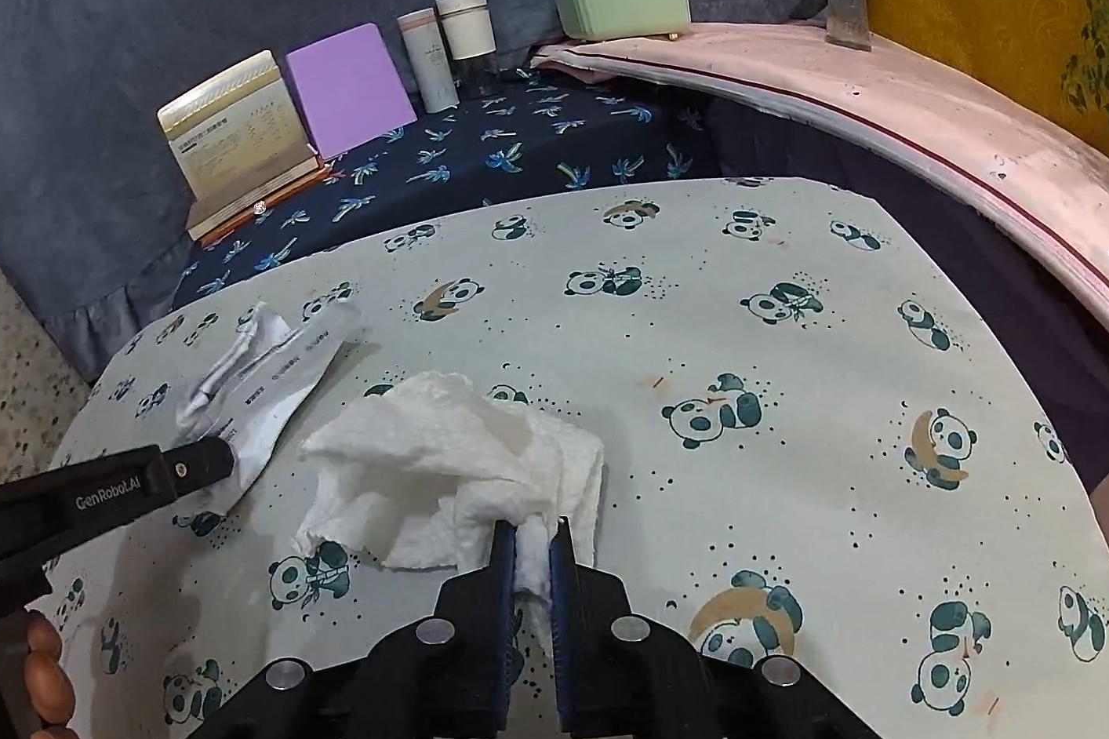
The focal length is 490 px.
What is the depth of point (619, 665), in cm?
6.9
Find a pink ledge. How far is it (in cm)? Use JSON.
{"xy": [881, 108], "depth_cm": 25.0}
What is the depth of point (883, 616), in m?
0.102
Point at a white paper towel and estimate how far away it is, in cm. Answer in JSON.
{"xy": [450, 461], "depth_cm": 12.4}
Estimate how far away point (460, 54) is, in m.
0.631
